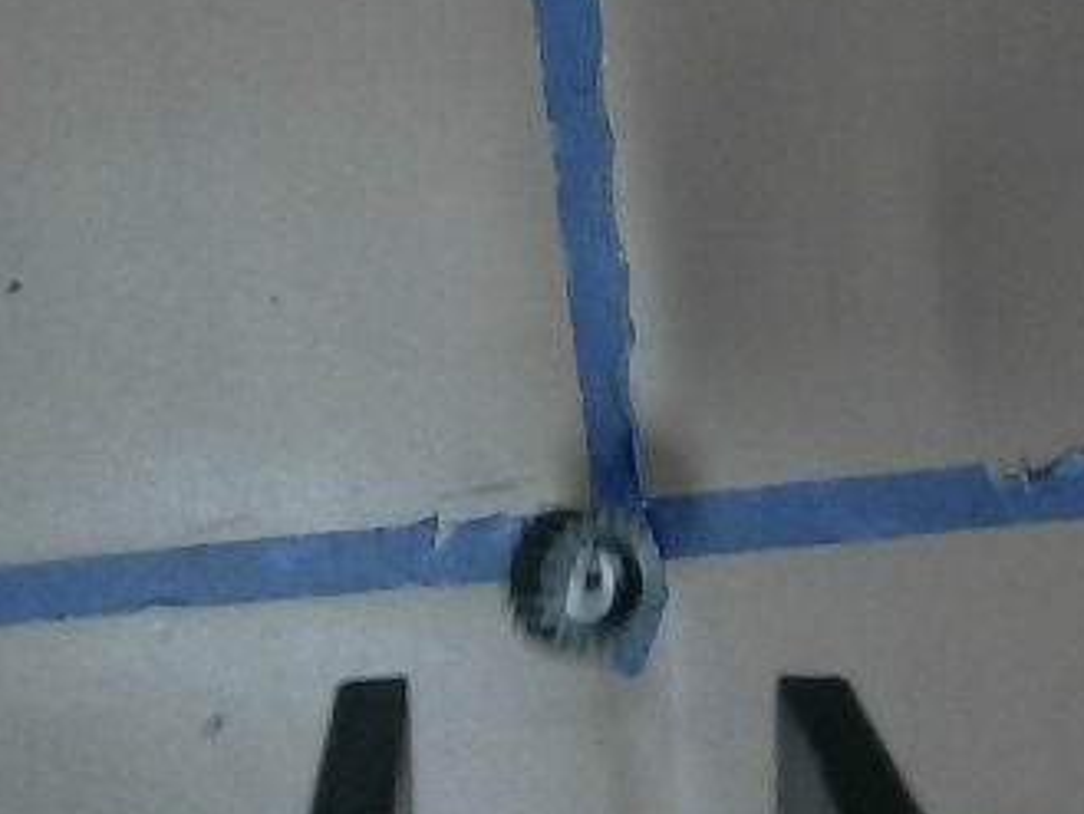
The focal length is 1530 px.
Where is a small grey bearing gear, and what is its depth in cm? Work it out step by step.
Position in the image: (584, 581)
Edges: (512, 580), (663, 580)
Span in the image = 663 - 512 = 151 px
Physical span ≈ 2.4 cm
Distance from the camera = focal length × physical span / span in the image = 1530 × 2.4 / 151 = 24.3 cm
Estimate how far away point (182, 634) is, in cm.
24.9
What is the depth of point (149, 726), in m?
0.251
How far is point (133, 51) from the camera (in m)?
0.243
